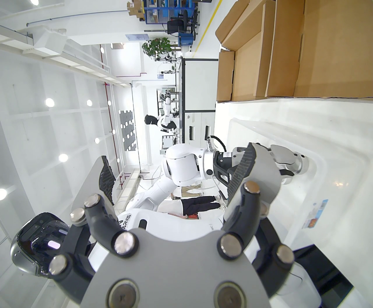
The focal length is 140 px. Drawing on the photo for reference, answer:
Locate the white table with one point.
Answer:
(262,109)

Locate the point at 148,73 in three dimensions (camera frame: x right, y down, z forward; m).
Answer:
(-1.311, -3.284, 5.894)

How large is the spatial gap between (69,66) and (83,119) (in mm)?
1659

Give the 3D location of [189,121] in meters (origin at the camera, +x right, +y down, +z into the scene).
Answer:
(0.082, -0.222, 1.072)

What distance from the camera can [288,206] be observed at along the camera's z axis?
1.054ft

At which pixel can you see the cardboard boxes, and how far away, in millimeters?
[320, 58], 227 millimeters

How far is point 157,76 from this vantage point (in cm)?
592.4

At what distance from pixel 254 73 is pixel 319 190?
418 mm

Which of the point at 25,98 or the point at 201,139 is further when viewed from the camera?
the point at 25,98

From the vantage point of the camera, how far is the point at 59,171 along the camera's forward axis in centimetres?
395.5

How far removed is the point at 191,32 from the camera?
3.65 meters

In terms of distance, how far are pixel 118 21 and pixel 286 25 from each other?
4.52m

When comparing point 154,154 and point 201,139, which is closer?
point 201,139

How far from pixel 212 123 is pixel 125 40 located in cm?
434.5

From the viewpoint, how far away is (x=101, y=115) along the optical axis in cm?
579.8

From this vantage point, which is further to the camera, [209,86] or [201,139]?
[201,139]

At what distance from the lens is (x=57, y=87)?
3.85 m

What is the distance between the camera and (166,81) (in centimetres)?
595.1

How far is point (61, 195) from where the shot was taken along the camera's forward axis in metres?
3.98
